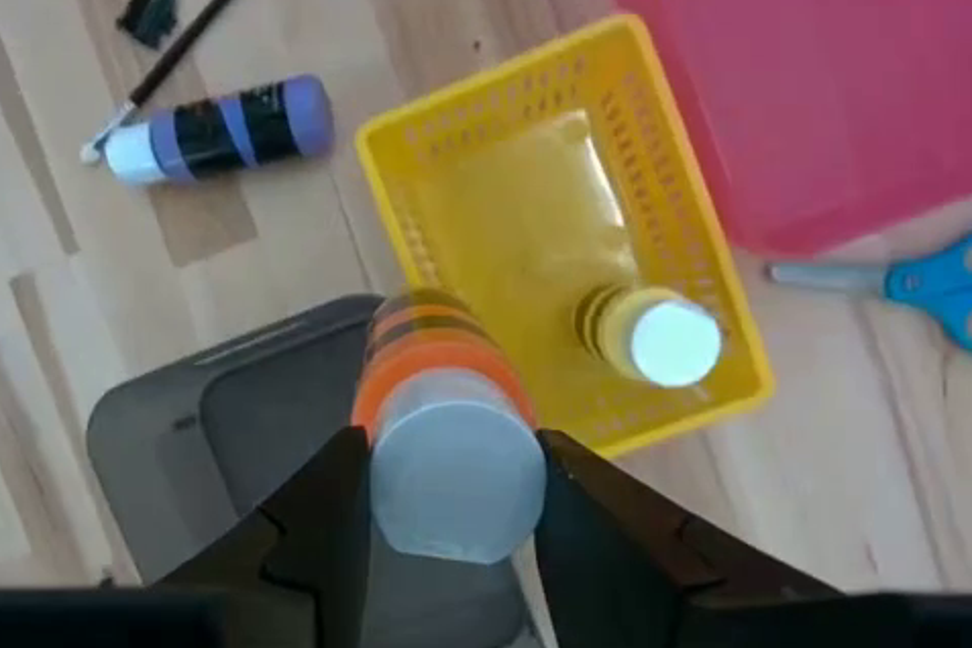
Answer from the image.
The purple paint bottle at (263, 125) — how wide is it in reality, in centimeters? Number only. 3.0
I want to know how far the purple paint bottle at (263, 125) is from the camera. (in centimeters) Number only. 28.4
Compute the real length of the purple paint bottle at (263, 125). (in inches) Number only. 4.1
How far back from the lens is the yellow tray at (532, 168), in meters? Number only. 0.300
